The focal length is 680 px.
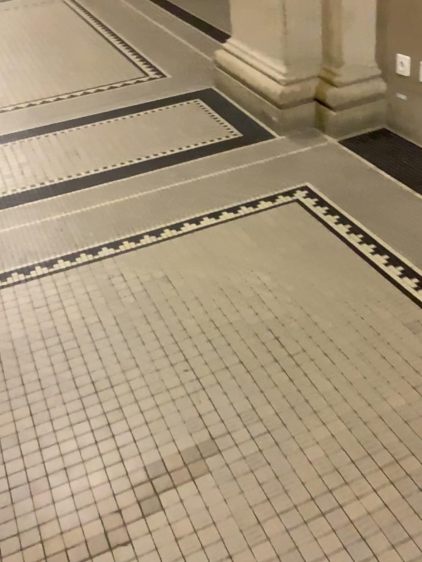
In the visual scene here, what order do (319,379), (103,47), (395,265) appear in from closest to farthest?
1. (319,379)
2. (395,265)
3. (103,47)

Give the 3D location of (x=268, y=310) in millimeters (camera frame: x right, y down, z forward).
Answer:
(177, 90, 2063)

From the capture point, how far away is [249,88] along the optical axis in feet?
11.1

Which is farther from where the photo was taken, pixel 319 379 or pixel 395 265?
pixel 395 265

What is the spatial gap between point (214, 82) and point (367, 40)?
45.6 inches

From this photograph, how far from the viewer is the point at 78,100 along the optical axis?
385 centimetres

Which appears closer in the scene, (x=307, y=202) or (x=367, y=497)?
(x=367, y=497)

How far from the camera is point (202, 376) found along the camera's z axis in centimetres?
185

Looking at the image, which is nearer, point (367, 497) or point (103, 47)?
point (367, 497)

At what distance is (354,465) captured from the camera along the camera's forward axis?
5.06 feet

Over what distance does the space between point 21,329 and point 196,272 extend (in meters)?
0.59

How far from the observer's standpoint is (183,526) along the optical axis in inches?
57.9

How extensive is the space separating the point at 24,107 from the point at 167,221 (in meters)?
1.72

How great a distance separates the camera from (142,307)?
215 centimetres

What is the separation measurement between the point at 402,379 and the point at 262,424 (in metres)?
0.39

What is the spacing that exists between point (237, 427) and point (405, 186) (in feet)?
4.49

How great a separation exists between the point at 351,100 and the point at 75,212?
131 cm

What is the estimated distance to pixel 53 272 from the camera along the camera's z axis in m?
2.38

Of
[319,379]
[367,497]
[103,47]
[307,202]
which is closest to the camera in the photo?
[367,497]

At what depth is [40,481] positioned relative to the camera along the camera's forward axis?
162 centimetres

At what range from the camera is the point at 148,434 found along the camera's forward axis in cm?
170

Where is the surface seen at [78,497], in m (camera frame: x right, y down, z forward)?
(-0.30, 0.49, 1.57)

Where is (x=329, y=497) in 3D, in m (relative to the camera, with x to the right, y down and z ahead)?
(0.26, 0.48, 1.48)
